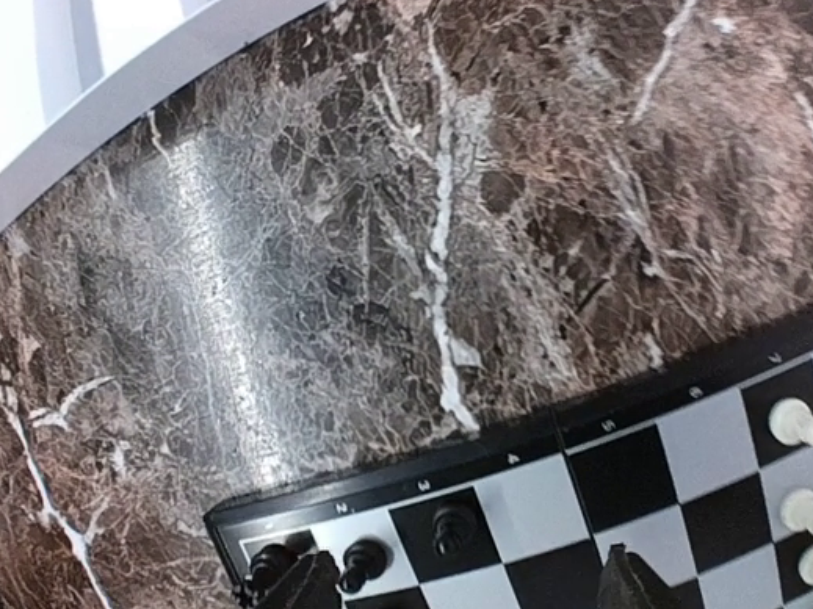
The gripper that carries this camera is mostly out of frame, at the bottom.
* **axial distance tip to the board at [664, 465]:** 7 cm
* **end effector tip to the black pawn at [365, 559] distance:** 9 cm
* **sideways alignment to the board at [664, 465]:** right by 7 cm
